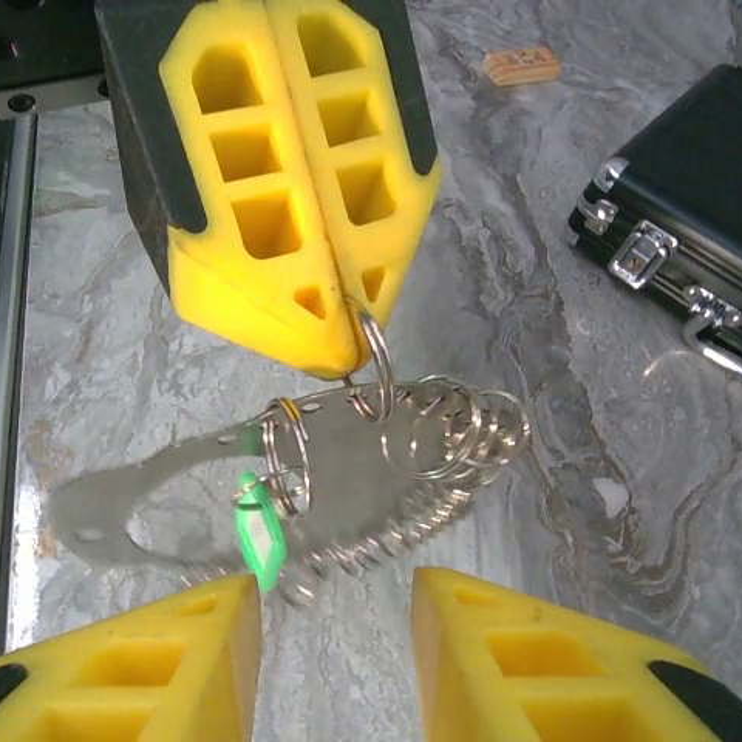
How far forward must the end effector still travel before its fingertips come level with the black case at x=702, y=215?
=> Close to 27.6 cm.
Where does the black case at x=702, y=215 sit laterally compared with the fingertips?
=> Approximately 21.1 cm right.
